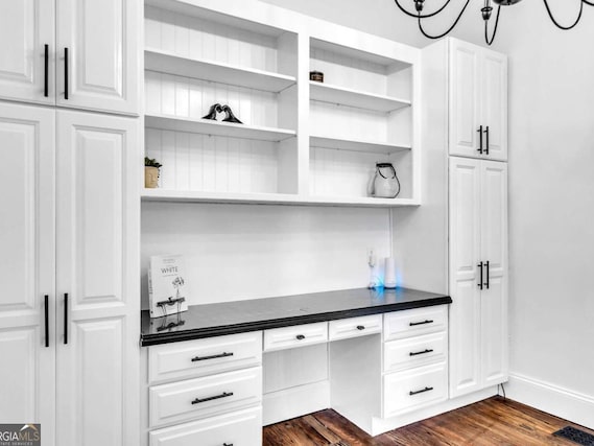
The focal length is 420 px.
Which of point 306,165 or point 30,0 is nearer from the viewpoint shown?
point 30,0

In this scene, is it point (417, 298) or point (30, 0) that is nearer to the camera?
point (30, 0)

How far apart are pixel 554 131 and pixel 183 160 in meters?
2.46

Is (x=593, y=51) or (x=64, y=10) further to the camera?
(x=593, y=51)

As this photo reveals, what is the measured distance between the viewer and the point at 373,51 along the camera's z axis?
9.33 ft

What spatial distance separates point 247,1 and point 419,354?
92.8 inches

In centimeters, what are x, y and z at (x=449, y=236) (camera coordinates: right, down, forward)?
(102, 9, 282)

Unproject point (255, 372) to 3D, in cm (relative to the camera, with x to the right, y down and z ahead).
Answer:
(-21, 76, 215)

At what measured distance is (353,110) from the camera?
3.10 m

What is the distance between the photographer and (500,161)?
3.07 m

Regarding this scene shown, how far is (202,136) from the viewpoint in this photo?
2.54m

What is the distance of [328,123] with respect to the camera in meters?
3.00

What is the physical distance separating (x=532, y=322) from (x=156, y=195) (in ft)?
8.72

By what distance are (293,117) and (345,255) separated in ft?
3.52

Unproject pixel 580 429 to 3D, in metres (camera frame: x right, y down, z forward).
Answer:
(1.78, 1.29, 2.61)

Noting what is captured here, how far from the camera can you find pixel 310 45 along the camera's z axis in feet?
9.20

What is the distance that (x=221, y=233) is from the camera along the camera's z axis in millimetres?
2620

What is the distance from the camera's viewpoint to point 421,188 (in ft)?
9.86

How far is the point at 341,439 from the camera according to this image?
8.43 ft

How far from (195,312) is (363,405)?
1242mm

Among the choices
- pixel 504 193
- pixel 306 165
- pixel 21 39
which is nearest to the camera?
pixel 21 39

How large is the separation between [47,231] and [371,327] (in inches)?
68.5

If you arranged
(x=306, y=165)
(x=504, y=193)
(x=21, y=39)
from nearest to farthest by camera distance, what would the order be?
1. (x=21, y=39)
2. (x=306, y=165)
3. (x=504, y=193)
